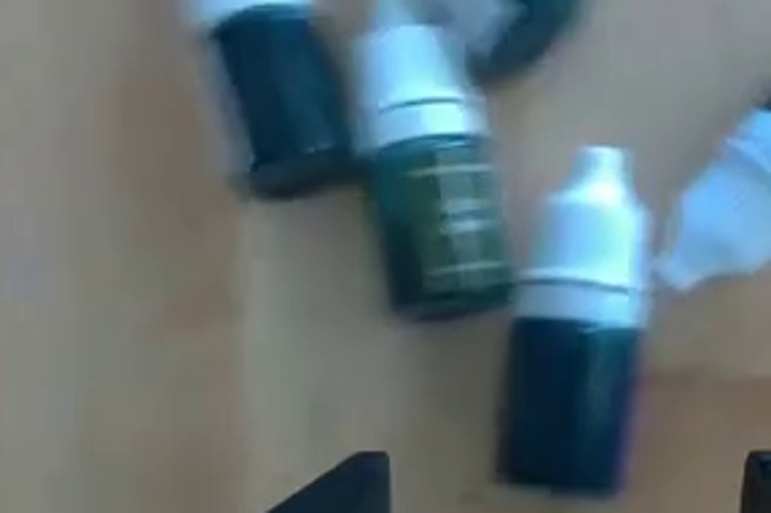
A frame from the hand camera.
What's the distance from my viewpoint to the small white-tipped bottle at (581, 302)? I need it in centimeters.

The small white-tipped bottle at (581, 302) is at a depth of 12.1 centimeters.

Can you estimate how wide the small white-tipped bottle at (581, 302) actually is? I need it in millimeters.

The small white-tipped bottle at (581, 302) measures 18 millimeters across.

